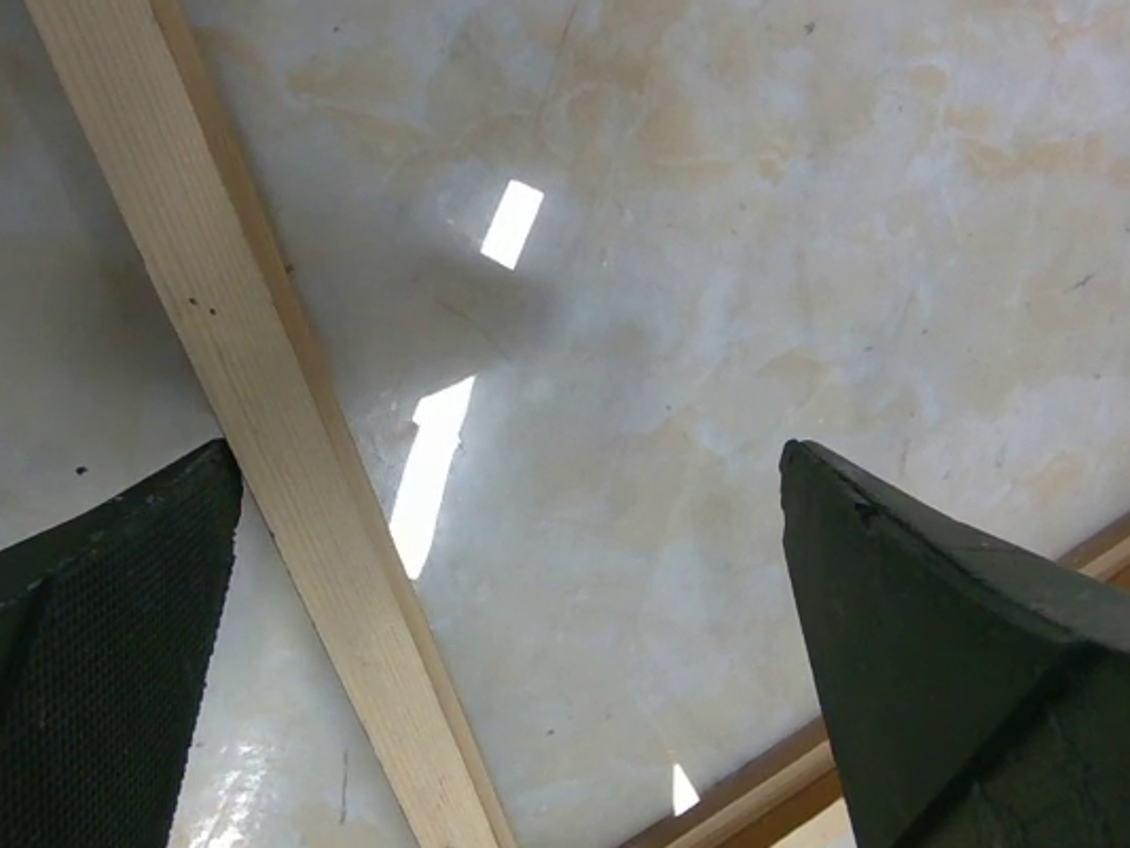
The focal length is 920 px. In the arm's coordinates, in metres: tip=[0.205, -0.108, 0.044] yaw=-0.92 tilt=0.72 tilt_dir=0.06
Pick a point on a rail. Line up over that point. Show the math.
Rail: pixel (214, 305)
Spot straight below the gripper: (442, 407)
Gap right in the picture: about -0.042 m
Gap up in the picture: about 0.028 m
Picture right, in the arm's axes = (cos(yaw), sin(yaw)) = (cos(-0.92), sin(-0.92)) = (0.606, -0.796)
Picture up, in the arm's axes = (-sin(yaw), cos(yaw)) = (0.796, 0.606)
Move = gap right * picture right + gap up * picture up = -0.042 * (0.606, -0.796) + 0.028 * (0.796, 0.606) = (-0.003, 0.050) m
New position = tip + move = (0.205, -0.108) + (-0.003, 0.050) = (0.202, -0.058) m
Length of the move = sqrt((-0.003)^2 + 0.050^2) = 0.050 m
Lined up already (within 0.02 m)? 0.050 >= 0.02, so no
